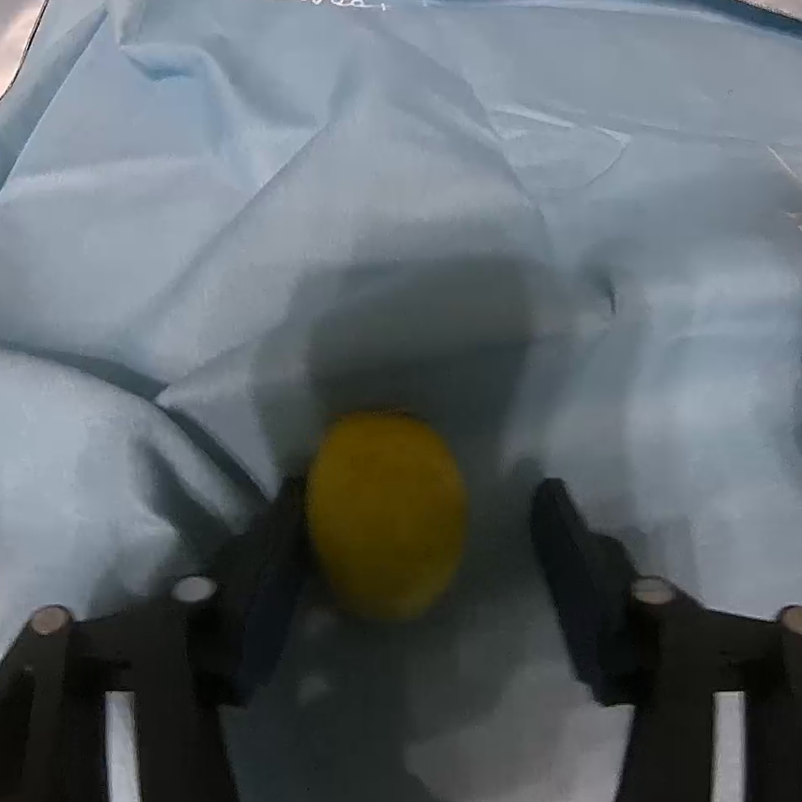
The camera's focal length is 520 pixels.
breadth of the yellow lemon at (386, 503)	3.1 centimeters
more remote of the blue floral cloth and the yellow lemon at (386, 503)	the blue floral cloth
